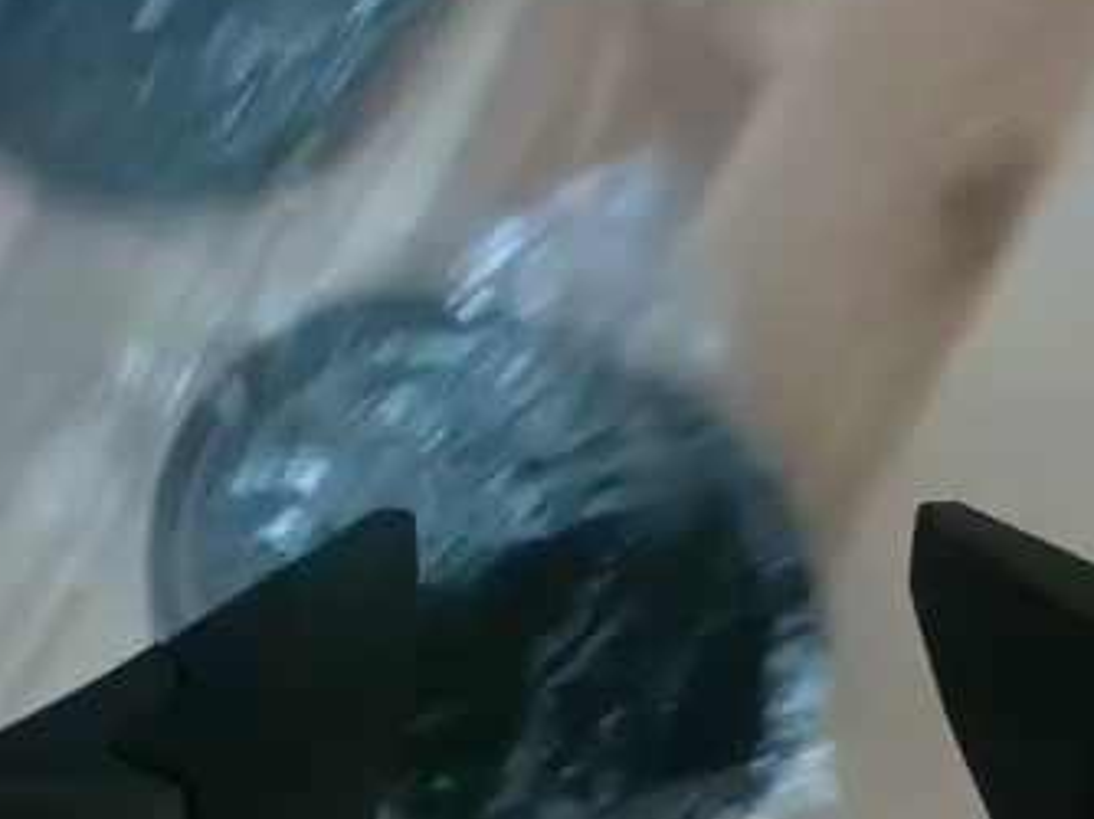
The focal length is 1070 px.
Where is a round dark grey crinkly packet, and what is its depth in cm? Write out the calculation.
Pixel: (620, 630)
Endpoints: (241, 359), (770, 788)
Apparent span = √((770 - 241)² + (788 - 359)²) = 681 px
Actual span ≈ 10.2 cm
Depth = focal length · actual span / apparent span = 1070 · 10.2 / 681 = 16.0 cm
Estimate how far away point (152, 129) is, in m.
0.160
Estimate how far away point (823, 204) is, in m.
0.166
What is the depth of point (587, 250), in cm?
16.4
